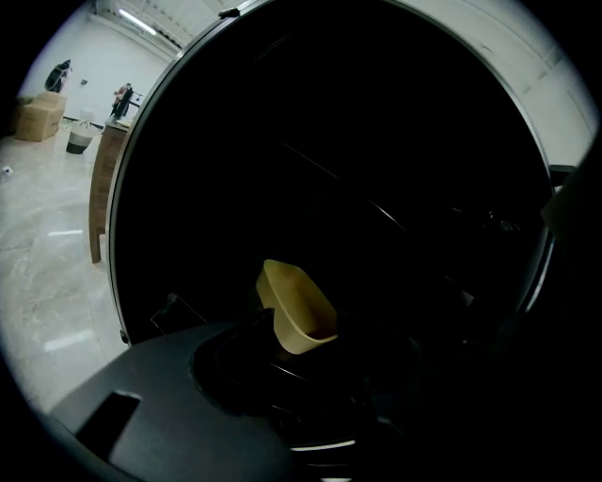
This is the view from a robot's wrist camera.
Prompt: Identify the one closer to the camera: point (299,346) or point (267,296). Use a full sentence.
Response: Of point (299,346) and point (267,296), the shallower in depth is point (299,346).

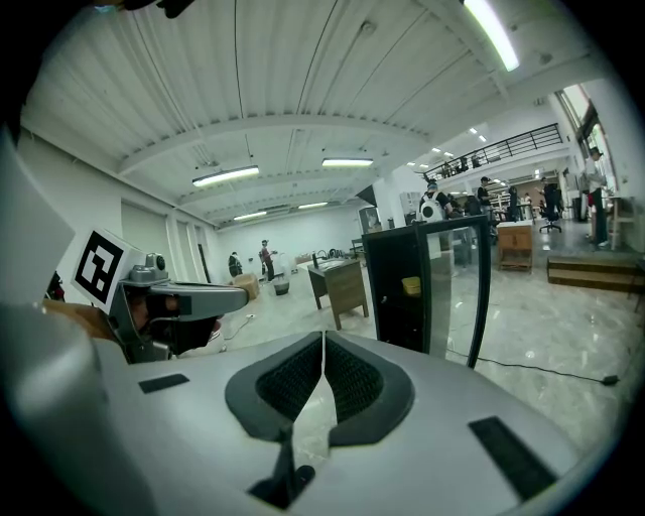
Prompt: Identify the one closer to the camera: point (390,221) or point (237,346). Use a full sentence.
Response: Of point (390,221) and point (237,346), the shallower in depth is point (237,346).

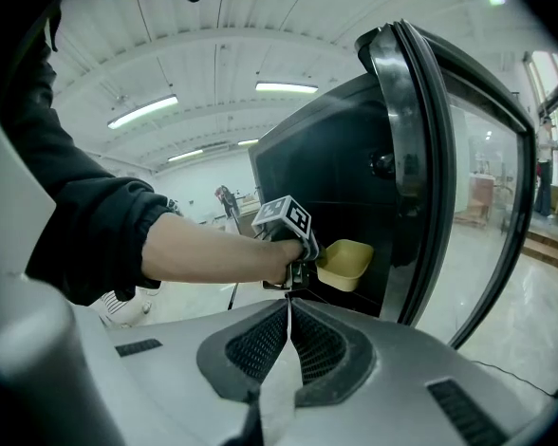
Prompt: Identify the one closer to the camera: point (421,205) or point (195,310). Use a full sentence.
Response: Of point (421,205) and point (195,310), the shallower in depth is point (421,205).

